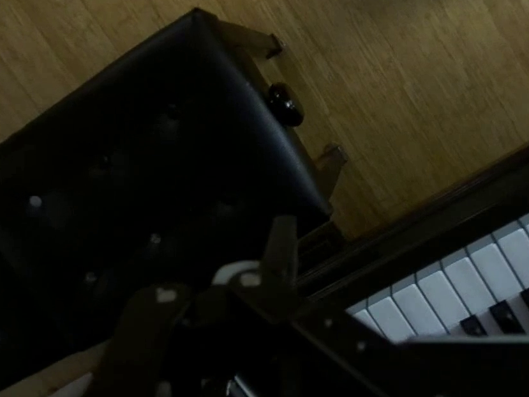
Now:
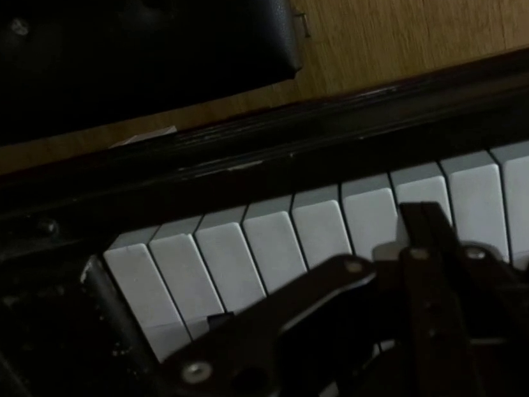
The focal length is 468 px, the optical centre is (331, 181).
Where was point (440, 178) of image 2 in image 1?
[386, 297]
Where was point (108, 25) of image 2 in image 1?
[205, 222]
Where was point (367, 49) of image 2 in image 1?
[396, 154]
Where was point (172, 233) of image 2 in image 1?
hidden
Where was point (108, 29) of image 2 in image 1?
[206, 225]
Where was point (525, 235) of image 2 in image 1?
[445, 316]
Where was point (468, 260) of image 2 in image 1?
on the gripper
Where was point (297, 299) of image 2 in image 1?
on the gripper
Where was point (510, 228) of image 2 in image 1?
[435, 314]
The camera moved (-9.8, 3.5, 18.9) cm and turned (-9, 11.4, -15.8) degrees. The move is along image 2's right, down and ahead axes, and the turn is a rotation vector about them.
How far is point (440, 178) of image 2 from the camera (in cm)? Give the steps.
In image 1: (386, 297)
Lens distortion: small
With the camera's turn undone = (386, 297) rotated by (9, -11.4, 15.8) degrees = (270, 220)
Shift in x = 270 - 440 = -170 px
Pixels from centre = 270 - 331 = -61 px
Depth = (focal length * move right - pixels from centre * move ahead) / shift = (468 * (-9.8) - (-61) * 18.9) / (-170) = (-4586.4 - (-1152.9)) / (-170) = -3433.5 / (-170) = 20.2 cm
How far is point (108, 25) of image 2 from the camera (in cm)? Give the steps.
In image 1: (205, 222)
Lens distortion: small
With the camera's turn undone = (205, 222) rotated by (9, -11.4, 15.8) degrees = (102, 97)
Shift in y = 97 - 25 = 72 px
Pixels from centre = 97 - 181 = -84 px
Depth = (focal length * move down - pixels from centre * move ahead) / shift = (468 * 3.5 - (-84) * 18.9) / 72 = (1638 - (-1587.6)) / 72 = 3225.6 / 72 = 44.8 cm
